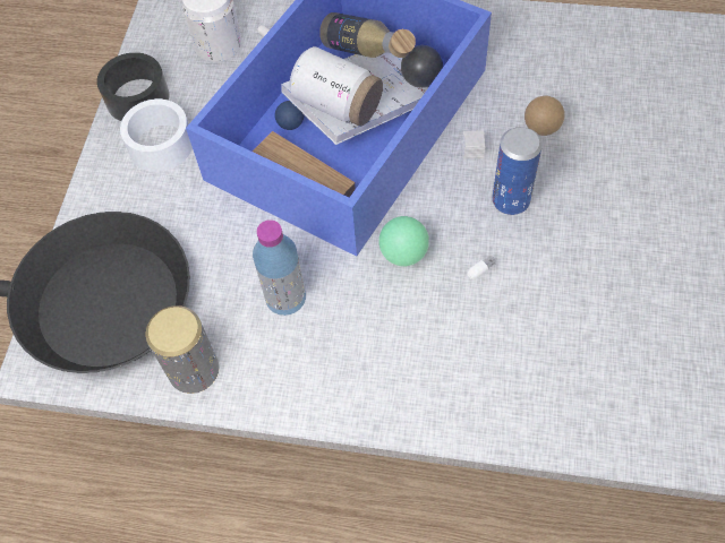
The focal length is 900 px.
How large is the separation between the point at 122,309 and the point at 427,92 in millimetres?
501

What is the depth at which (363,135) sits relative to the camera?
1.330m

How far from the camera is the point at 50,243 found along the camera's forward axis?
122.1 cm

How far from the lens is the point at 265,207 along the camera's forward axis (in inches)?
49.76

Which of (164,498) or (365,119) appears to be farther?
(164,498)

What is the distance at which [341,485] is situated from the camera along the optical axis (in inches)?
71.37

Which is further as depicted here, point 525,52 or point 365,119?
point 525,52

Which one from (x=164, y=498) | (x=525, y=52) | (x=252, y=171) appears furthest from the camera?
(x=164, y=498)

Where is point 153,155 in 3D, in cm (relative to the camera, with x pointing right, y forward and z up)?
(-29.8, 128.3, 16.5)

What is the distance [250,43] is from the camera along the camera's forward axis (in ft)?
4.703

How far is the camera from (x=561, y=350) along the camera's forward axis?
1.150 m

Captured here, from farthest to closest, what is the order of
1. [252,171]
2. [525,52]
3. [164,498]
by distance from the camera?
1. [164,498]
2. [525,52]
3. [252,171]

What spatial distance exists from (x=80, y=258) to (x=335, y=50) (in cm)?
50.8

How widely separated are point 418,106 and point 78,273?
0.514 metres

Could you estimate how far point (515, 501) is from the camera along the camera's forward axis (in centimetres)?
178.3

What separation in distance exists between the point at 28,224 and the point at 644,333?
5.065ft

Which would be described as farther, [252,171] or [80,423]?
[80,423]

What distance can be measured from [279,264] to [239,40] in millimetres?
490

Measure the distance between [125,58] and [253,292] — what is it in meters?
0.440

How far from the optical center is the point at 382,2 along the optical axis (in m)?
1.371

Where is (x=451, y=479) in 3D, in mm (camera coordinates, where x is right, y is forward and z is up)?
(178, 1811, -416)

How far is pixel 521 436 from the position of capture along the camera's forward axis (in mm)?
1097

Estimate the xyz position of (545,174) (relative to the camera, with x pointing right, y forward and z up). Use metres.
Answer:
(0.259, 1.285, 0.137)
